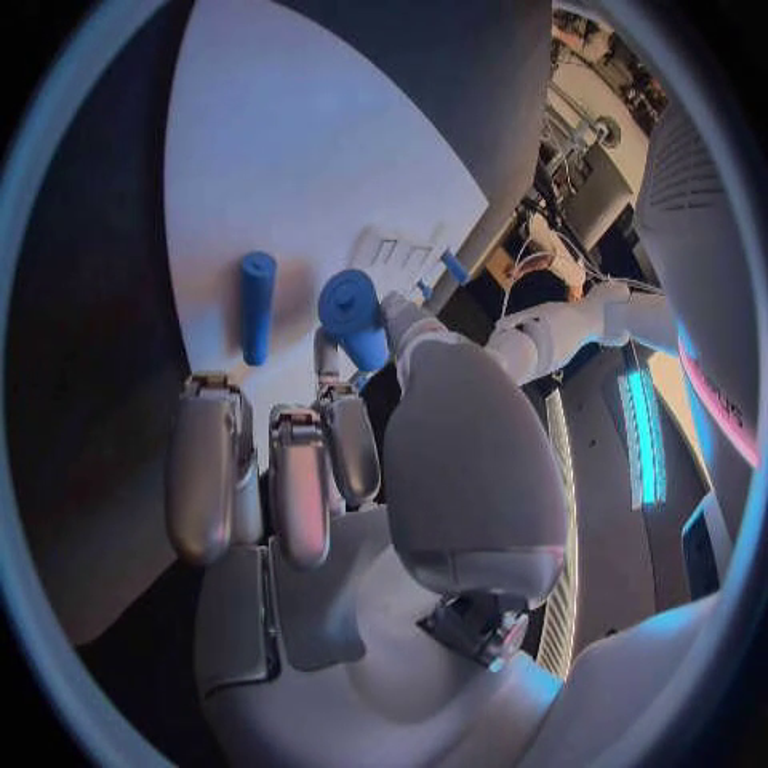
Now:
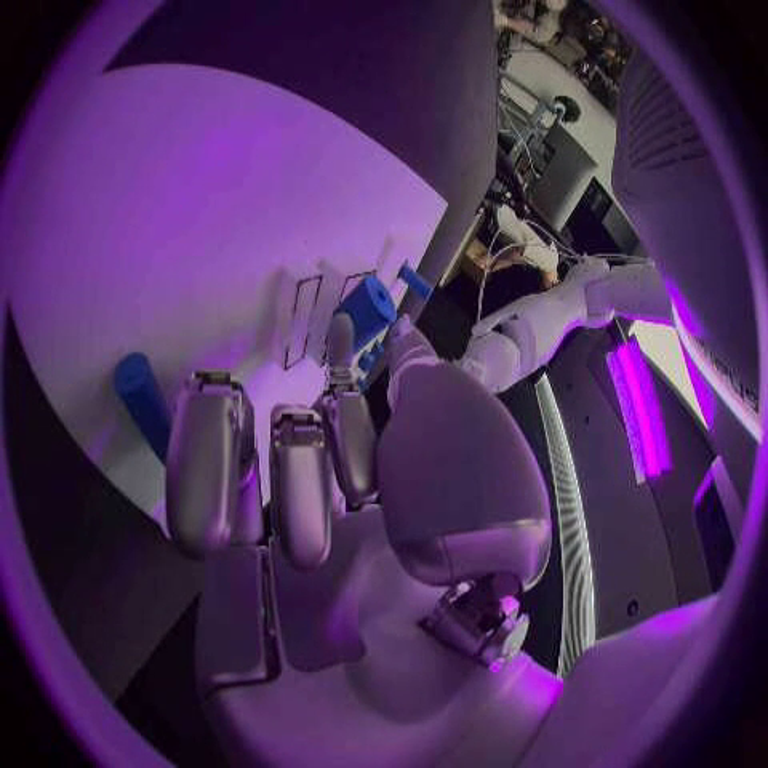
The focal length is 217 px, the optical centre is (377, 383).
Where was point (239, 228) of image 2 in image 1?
[352, 184]
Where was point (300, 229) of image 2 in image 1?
[387, 199]
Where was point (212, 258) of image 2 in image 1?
[329, 200]
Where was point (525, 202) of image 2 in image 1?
[558, 214]
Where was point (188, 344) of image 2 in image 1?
[291, 263]
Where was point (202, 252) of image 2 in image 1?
[325, 193]
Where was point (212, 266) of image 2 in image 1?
[328, 206]
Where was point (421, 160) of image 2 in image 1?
[476, 164]
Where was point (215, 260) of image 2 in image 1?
[331, 202]
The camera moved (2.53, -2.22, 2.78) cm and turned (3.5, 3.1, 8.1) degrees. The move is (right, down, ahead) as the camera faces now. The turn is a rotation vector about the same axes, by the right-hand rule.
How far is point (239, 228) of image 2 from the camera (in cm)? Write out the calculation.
Match in image 1: (352, 184)
Lens distortion: too large to triangulate
Estimated depth ≈ 6.5 cm
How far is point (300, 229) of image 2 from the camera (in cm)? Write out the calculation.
Match in image 1: (387, 199)
Lens distortion: too large to triangulate
Estimated depth ≈ 9.2 cm
